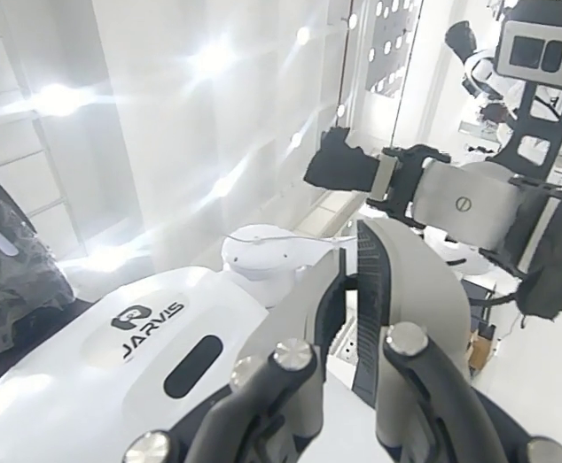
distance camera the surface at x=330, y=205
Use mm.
7618 millimeters.
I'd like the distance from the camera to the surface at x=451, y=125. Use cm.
The surface at x=451, y=125 sits about 680.3 centimeters away.
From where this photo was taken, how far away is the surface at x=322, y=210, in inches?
It's 300.2 inches away.
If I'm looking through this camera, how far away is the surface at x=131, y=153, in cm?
Its depth is about 466.7 centimeters.
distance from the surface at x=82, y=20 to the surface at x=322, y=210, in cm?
About 469.1 centimeters, straight-line.
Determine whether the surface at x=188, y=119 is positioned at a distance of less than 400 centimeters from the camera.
Nope.
